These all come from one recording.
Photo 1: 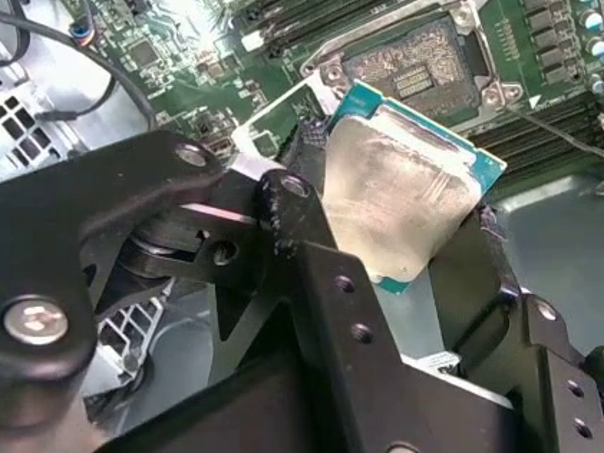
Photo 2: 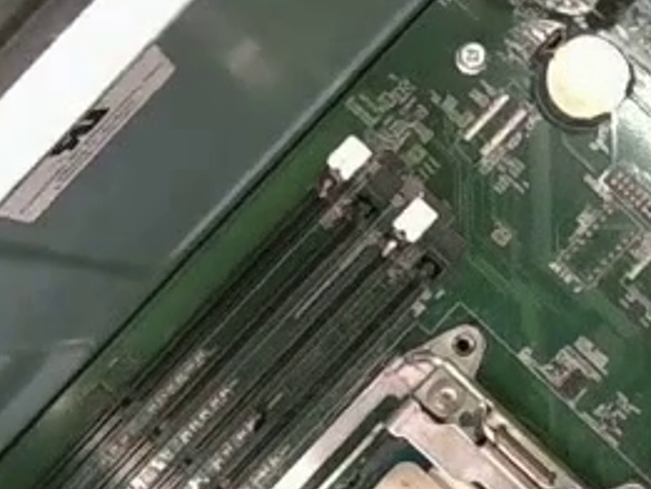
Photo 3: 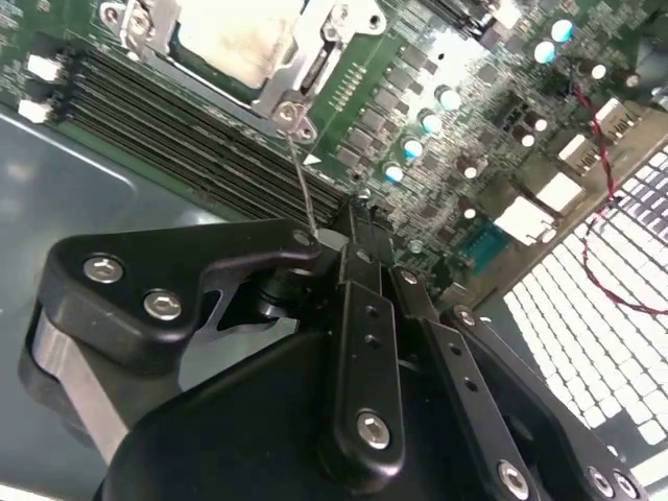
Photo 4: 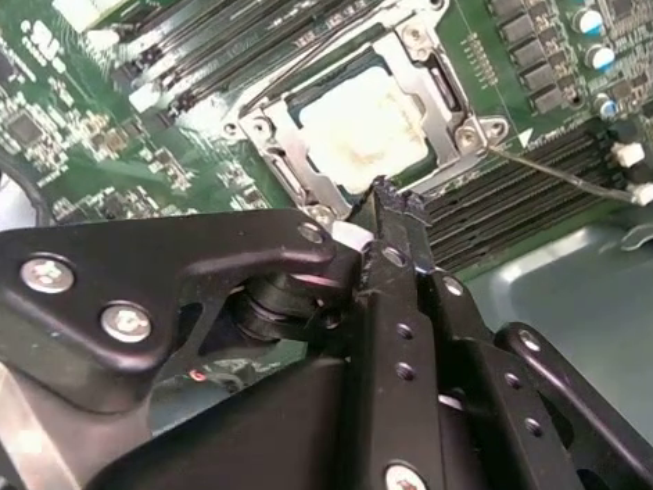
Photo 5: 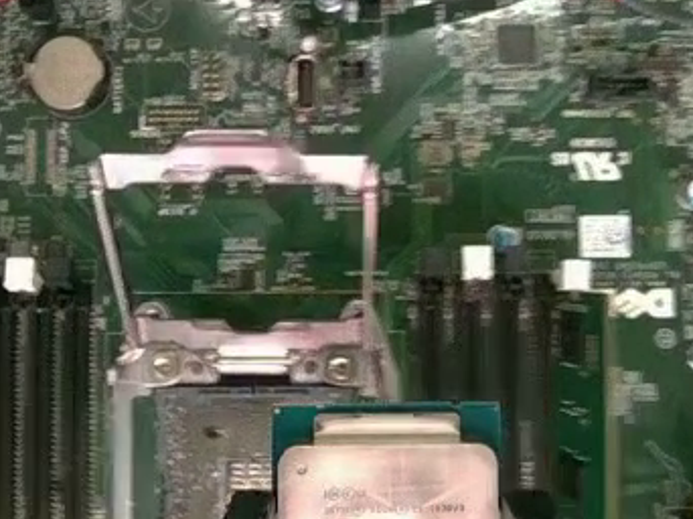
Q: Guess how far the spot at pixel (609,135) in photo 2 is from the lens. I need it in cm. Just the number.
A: 24.1
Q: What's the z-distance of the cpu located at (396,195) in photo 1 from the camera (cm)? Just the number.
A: 14.5
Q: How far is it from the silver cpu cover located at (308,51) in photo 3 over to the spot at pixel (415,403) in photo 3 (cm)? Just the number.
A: 14.7
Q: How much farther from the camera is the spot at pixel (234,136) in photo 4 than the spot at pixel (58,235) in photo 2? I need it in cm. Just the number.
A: 7.4
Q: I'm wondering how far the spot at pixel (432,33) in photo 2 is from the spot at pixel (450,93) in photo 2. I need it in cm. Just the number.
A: 1.5
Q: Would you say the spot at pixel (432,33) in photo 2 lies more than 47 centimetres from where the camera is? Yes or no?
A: no
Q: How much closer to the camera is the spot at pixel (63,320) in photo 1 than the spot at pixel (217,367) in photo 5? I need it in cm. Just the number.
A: 14.8
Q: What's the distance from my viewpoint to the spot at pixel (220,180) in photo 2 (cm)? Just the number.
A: 22.0
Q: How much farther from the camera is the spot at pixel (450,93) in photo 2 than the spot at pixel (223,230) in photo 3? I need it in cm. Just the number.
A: 14.6
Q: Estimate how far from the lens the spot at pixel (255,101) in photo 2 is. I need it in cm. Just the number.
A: 19.3
